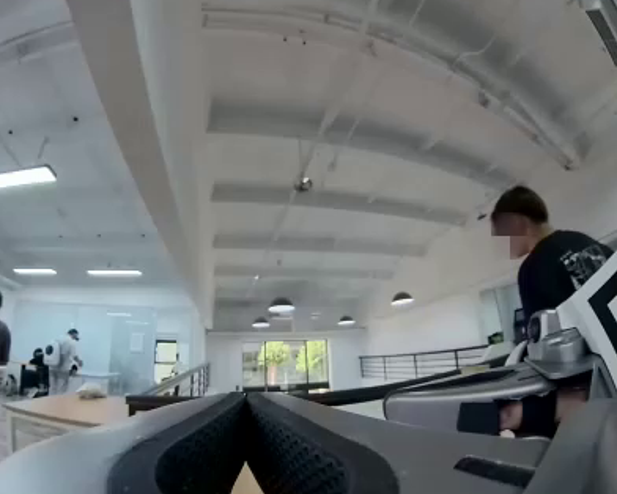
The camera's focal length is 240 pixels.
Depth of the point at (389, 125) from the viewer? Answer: around 9.7 feet
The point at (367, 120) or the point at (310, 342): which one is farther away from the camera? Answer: the point at (310, 342)
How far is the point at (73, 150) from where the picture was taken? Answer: around 6.8 feet
